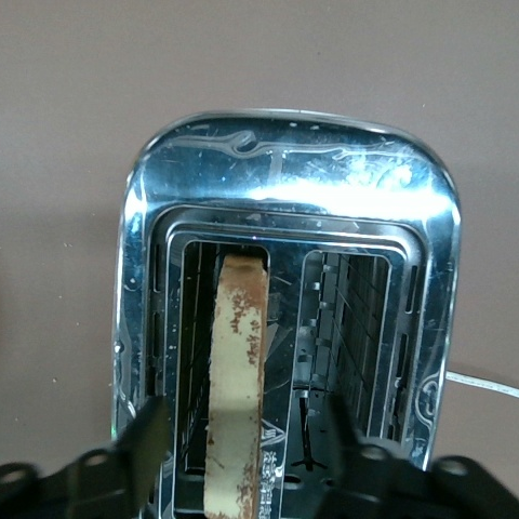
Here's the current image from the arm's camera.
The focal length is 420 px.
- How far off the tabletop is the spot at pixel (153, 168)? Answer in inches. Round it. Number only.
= 7
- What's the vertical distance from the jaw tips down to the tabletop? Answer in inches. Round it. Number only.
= 8
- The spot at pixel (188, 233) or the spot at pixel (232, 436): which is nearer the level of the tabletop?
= spot at pixel (188, 233)
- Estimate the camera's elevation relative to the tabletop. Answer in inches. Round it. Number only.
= 14
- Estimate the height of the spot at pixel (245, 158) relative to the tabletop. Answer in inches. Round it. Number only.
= 7
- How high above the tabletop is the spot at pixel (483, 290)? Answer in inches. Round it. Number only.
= 0
